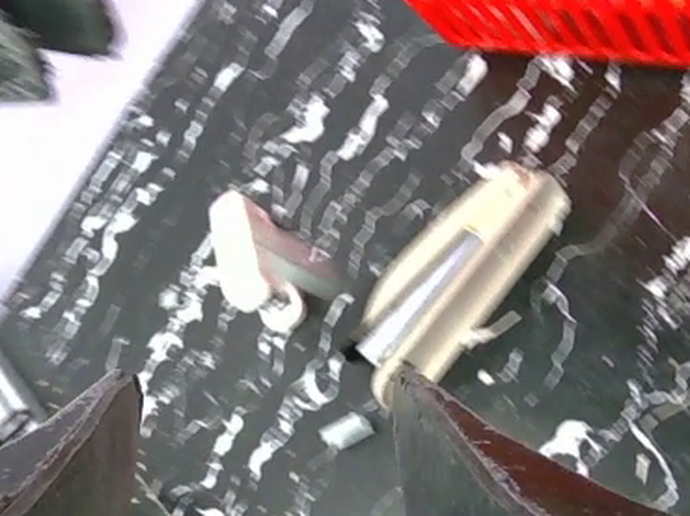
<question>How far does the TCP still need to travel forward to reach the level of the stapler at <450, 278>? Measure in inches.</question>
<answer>approx. 7.5 inches</answer>
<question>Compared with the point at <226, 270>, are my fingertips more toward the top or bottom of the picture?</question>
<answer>bottom</answer>
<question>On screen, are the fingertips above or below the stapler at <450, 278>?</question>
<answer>below</answer>
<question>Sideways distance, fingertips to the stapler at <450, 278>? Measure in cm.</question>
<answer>9.9 centimeters to the right</answer>
